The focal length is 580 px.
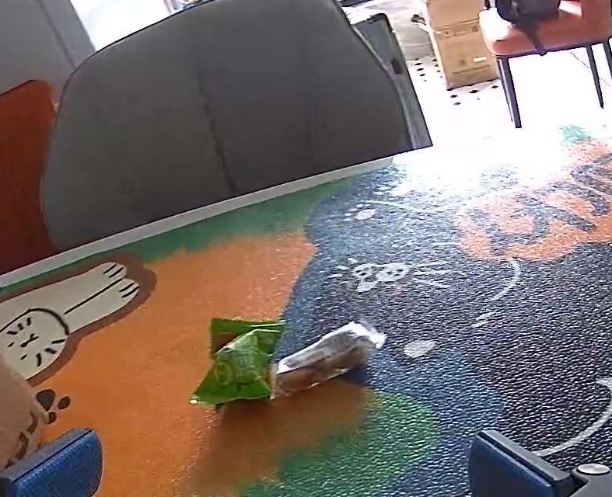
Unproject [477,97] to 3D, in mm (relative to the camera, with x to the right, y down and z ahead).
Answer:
(733, -655, 2367)

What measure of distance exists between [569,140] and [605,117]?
5.709 ft

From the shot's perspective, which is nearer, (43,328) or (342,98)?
(43,328)

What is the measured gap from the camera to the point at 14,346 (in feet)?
1.541

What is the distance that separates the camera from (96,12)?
95.9 cm

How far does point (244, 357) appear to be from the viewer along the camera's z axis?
1.040ft

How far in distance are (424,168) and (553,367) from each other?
24.3cm

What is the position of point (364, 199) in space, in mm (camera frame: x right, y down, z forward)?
(47, -40, 467)

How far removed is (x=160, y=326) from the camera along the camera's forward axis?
0.418 meters

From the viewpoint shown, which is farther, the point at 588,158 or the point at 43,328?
the point at 43,328

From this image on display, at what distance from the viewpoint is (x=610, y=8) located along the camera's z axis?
150.4 centimetres

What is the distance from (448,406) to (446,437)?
0.76 inches

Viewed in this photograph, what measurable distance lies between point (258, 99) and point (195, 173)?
0.424ft

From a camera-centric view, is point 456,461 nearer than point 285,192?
Yes

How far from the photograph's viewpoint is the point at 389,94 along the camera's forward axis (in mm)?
603

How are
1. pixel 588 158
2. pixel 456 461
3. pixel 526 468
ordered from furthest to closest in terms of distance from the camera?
pixel 588 158 > pixel 456 461 > pixel 526 468

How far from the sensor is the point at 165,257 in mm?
503

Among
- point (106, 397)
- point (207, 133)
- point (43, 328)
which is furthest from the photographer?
point (207, 133)

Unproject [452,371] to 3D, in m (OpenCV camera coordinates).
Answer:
(0.077, 0.063, 0.292)

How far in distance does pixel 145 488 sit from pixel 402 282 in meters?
0.200

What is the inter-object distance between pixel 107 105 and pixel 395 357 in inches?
22.18

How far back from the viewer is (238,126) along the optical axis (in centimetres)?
71.4

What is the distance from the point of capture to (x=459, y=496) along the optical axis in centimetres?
23.1
